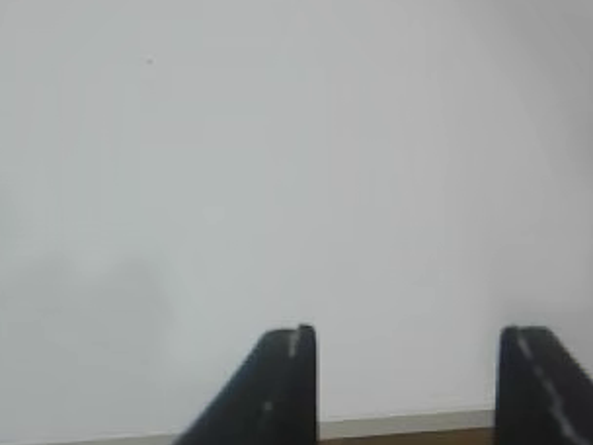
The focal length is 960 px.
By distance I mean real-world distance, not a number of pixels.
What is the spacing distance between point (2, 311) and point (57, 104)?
103 mm

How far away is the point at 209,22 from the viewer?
0.467 m

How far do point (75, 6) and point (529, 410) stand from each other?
42.1 cm

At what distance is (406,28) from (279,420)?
0.383 meters

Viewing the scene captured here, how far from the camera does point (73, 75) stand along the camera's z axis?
45.3cm

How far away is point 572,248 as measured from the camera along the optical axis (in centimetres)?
38.5

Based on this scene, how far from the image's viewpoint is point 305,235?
0.397 meters

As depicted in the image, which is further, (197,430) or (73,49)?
(73,49)

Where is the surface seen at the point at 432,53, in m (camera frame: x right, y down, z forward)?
(0.064, -0.080, 0.447)

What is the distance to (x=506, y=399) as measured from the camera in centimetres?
10.9

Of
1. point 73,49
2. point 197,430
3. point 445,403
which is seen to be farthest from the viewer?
point 73,49

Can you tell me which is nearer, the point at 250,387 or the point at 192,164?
the point at 250,387

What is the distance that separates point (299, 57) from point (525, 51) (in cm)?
10.8

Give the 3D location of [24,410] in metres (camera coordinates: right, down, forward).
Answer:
(-0.097, 0.067, 0.367)

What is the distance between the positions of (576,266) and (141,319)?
17.3 cm

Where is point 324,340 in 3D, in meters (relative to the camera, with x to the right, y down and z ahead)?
(0.011, 0.045, 0.372)

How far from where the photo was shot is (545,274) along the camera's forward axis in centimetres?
37.9

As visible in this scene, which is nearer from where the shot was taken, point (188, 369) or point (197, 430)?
point (197, 430)

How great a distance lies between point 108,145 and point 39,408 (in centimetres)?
11.9

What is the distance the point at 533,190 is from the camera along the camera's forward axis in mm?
401

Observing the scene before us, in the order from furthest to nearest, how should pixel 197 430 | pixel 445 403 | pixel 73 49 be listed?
pixel 73 49 → pixel 445 403 → pixel 197 430

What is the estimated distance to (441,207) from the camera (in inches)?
15.72

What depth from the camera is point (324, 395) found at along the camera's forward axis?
36.1cm
